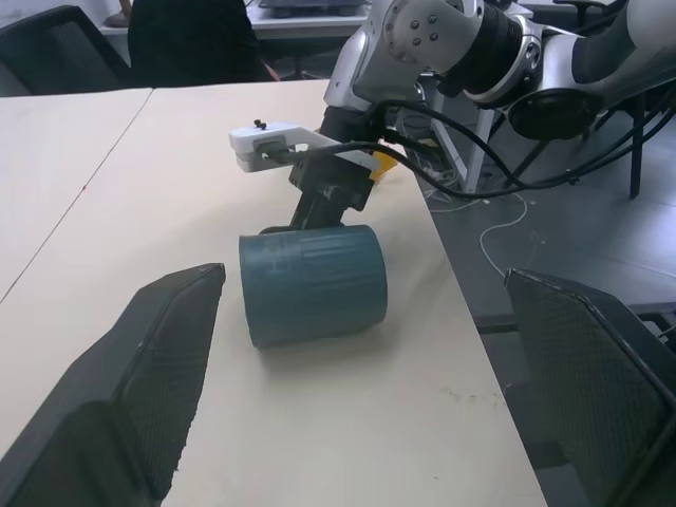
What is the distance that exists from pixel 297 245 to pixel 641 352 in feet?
0.797

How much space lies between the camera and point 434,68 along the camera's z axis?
0.307m

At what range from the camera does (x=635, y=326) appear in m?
0.068

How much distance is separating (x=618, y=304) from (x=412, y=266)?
31.6 cm

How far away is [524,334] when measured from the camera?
0.307ft

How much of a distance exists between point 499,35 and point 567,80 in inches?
2.46

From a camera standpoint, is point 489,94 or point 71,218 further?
point 71,218

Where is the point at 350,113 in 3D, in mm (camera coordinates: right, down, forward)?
(10, -112, 330)

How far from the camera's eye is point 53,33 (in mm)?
942

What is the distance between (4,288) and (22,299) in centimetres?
3.0

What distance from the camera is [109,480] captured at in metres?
0.061

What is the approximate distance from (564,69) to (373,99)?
14.2 centimetres

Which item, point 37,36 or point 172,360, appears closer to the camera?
point 172,360

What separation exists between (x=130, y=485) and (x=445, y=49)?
308 mm

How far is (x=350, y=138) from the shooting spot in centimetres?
33.7

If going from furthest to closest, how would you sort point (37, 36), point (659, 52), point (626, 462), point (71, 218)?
1. point (37, 36)
2. point (71, 218)
3. point (659, 52)
4. point (626, 462)

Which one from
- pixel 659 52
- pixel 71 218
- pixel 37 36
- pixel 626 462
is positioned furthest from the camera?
pixel 37 36

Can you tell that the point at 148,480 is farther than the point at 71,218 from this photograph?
No

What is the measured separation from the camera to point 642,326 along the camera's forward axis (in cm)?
6.8

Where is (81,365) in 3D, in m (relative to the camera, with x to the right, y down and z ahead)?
(-0.039, 0.017, 0.062)

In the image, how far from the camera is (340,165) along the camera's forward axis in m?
0.327

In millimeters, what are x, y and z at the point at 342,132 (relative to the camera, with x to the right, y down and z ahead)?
(4, -98, 335)

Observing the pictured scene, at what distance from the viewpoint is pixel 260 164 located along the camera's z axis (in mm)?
308
